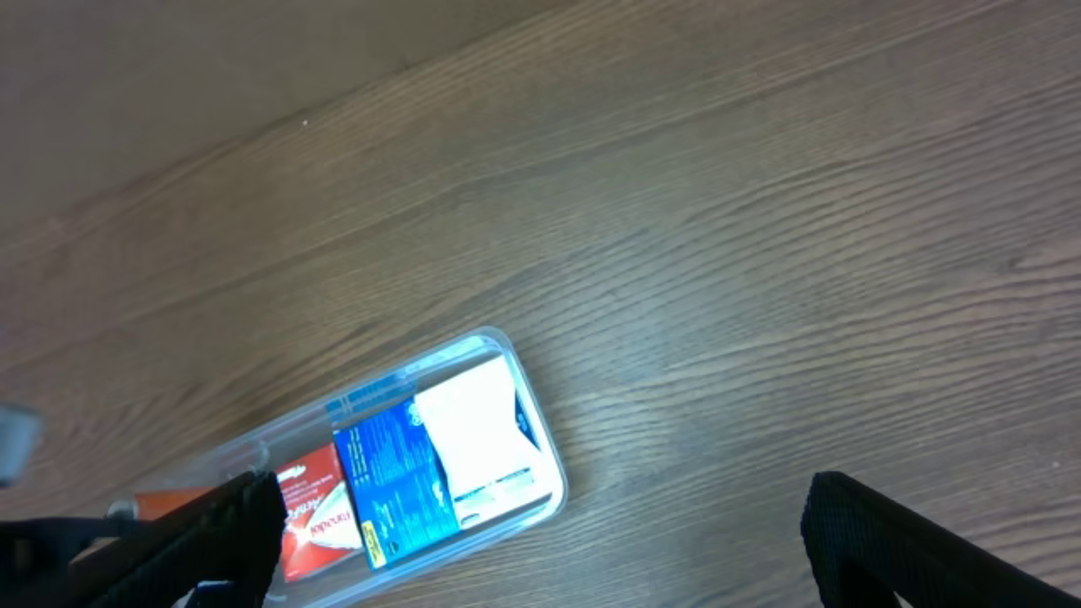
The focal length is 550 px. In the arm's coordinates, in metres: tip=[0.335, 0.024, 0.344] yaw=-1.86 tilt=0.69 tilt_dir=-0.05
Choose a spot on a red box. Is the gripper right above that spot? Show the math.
Red box: pixel (321, 541)
Going straight down, the gripper lands at: (622, 449)
Error right in the image ≈ -0.238 m
Error up in the image ≈ -0.075 m
Image right, in the arm's axes = (cos(yaw), sin(yaw)) = (cos(-1.86), sin(-1.86)) = (-0.285, -0.958)
Image up, in the arm's axes = (-sin(yaw), cos(yaw)) = (0.958, -0.285)
Move = error right × image right + error up × image up = -0.238 × (-0.285, -0.958) + (-0.075) × (0.958, -0.285) = (-0.004, 0.249) m
New position = tip + move = (0.335, 0.024) + (-0.004, 0.249) = (0.331, 0.273) m
Length of the move = √((-0.004)² + 0.249²) = 0.249 m
Lined up (within 0.02 m)? 0.249 ≥ 0.02, so no
